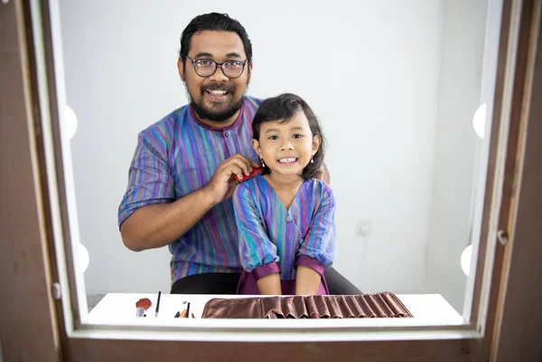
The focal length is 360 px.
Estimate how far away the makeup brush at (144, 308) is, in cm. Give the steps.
Edges: (143, 297), (143, 316)
Physical span across the line of sight ≈ 4.1 cm
Span in pixels = 316 − 297 = 19 px
Depth = focal length × physical span / span in pixels = 360 × 4.1 / 19 = 77.7 cm
